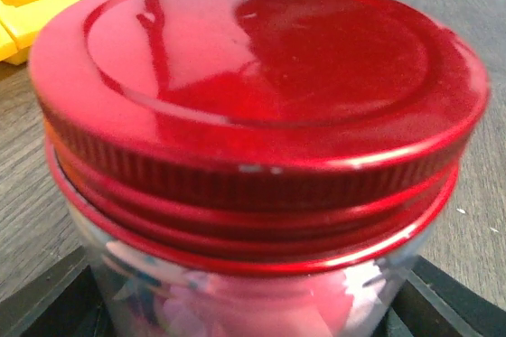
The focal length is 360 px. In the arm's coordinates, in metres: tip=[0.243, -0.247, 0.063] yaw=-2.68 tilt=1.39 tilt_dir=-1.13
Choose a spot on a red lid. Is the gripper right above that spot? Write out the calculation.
Red lid: at (243, 116)
Spot straight below the gripper: (239, 252)
Error right in the picture ≈ -0.005 m
Error up in the picture ≈ -0.020 m (measured in the arm's xy plane; from this camera angle, the point appears above the landing spot)
Picture right, in the arm's axes = (cos(yaw), sin(yaw)) = (cos(-2.68), sin(-2.68)) = (-0.895, -0.445)
Picture up, in the arm's axes = (-sin(yaw), cos(yaw)) = (0.445, -0.895)
Move = error right × picture right + error up × picture up = -0.005 × (-0.895, -0.445) + (-0.020) × (0.445, -0.895) = (-0.004, 0.020) m
Target = tip + move = (0.243, -0.247) + (-0.004, 0.020) = (0.239, -0.227) m
Length of the move = √((-0.004)² + 0.020²) = 0.02040 m
Lined up (within 0.02 m)? 0.02040 ≥ 0.02, so no
